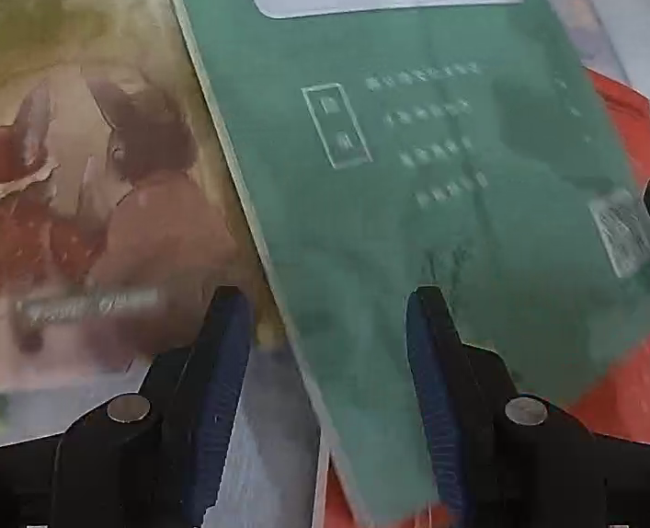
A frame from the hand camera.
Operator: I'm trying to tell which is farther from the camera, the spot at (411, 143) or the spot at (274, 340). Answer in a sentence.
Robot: The spot at (411, 143) is further away.
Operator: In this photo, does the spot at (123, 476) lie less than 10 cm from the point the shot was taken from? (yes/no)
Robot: Yes.
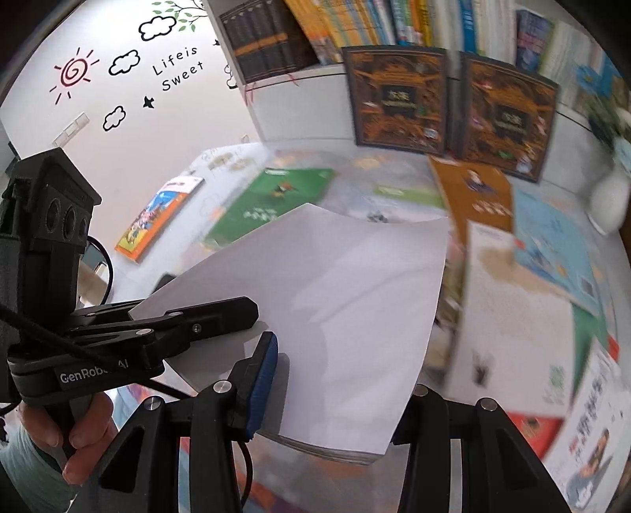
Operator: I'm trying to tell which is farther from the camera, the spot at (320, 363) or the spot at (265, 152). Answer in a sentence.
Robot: The spot at (265, 152) is further away.
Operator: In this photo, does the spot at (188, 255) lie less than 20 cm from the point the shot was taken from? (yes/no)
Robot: No.
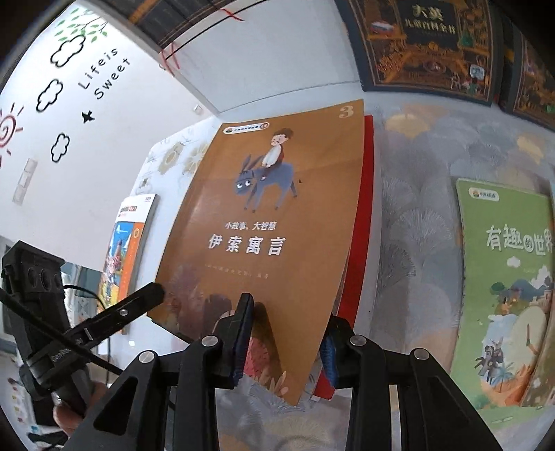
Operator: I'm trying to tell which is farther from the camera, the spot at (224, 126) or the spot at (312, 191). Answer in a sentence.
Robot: The spot at (224, 126) is further away.
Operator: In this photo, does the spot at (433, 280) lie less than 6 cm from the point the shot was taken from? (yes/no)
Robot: No.
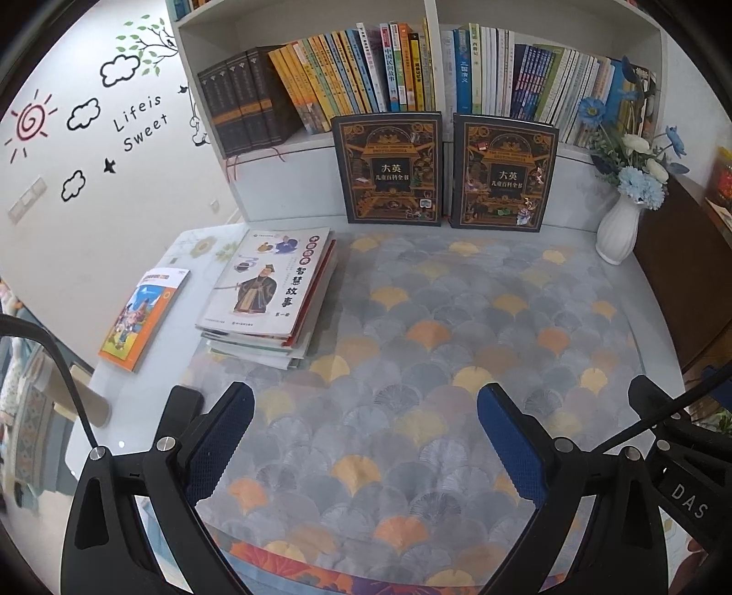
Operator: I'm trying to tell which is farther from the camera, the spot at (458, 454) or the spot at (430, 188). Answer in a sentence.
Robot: The spot at (430, 188) is further away.
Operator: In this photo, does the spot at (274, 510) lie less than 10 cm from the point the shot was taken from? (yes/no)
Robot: No.
